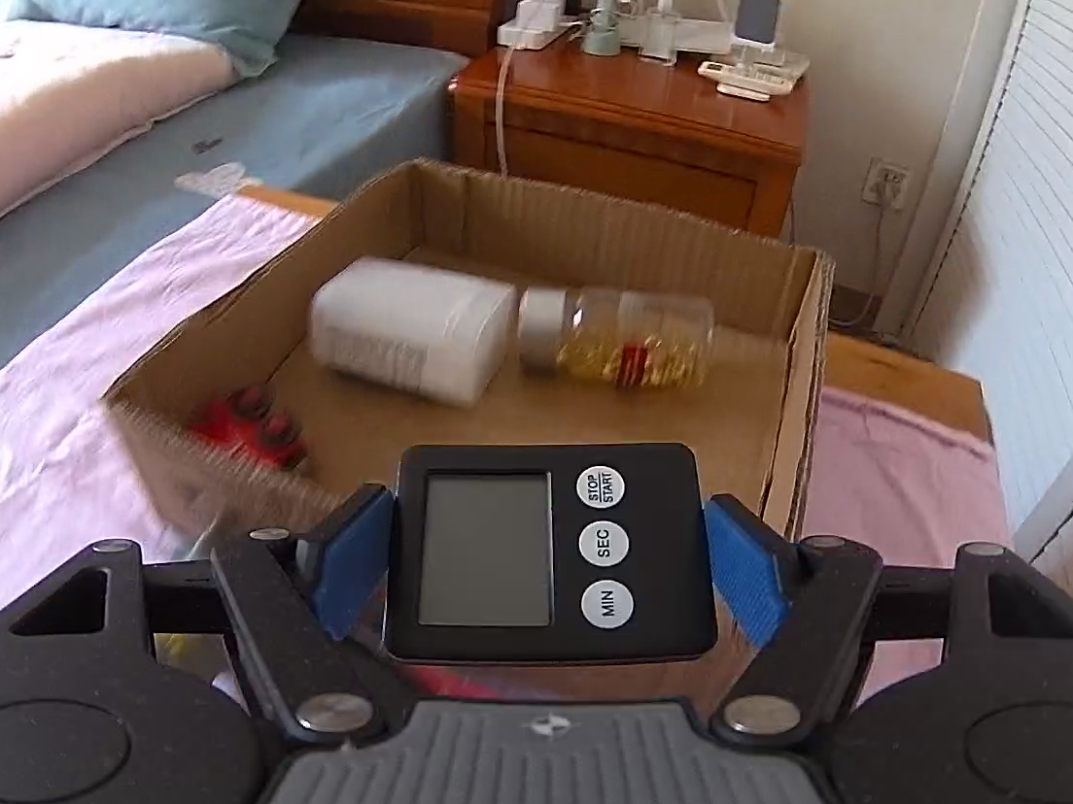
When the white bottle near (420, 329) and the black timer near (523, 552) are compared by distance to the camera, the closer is the black timer.
